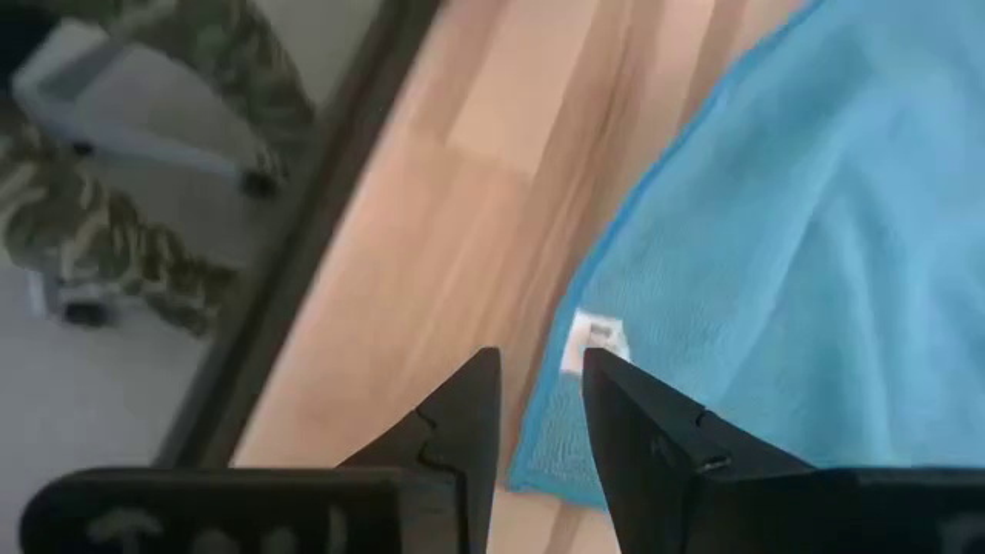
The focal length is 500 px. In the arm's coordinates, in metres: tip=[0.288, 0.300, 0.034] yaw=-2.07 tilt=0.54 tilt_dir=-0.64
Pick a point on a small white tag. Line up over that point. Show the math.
Small white tag: pixel (596, 330)
Spot straight below the gripper: (515, 367)
Offset right in the image ≈ 0.026 m
Offset up in the image ≈ 0.012 m
Image right, in the arm's axes = (cos(yaw), sin(yaw)) = (cos(-2.07), sin(-2.07)) = (-0.479, -0.878)
Image up, in the arm's axes = (-sin(yaw), cos(yaw)) = (0.878, -0.479)
Move = offset right × image right + offset up × image up = 0.026 × (-0.479, -0.878) + 0.012 × (0.878, -0.479) = (-0.002, -0.029) m
Target = tip + move = (0.288, 0.300) + (-0.002, -0.029) = (0.286, 0.271) m
Length of the move = √((-0.002)² + (-0.029)²) = 0.029 m
Lined up before the move (within 0.02 m)? 0.029 ≥ 0.02, so no
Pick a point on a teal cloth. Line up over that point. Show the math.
Teal cloth: pixel (781, 268)
Spot straight below the gripper: (515, 367)
Offset right in the image ≈ 0.093 m
Offset up in the image ≈ 0.035 m
Image right, in the arm's axes = (cos(yaw), sin(yaw)) = (cos(-2.07), sin(-2.07)) = (-0.479, -0.878)
Image up, in the arm's axes = (-sin(yaw), cos(yaw)) = (0.878, -0.479)
Move = offset right × image right + offset up × image up = 0.093 × (-0.479, -0.878) + 0.035 × (0.878, -0.479) = (-0.014, -0.098) m
Target = tip + move = (0.288, 0.300) + (-0.014, -0.098) = (0.274, 0.202) m
Length of the move = √((-0.014)² + (-0.098)²) = 0.099 m
Lined up before the move (within 0.02 m)? 0.099 ≥ 0.02, so no
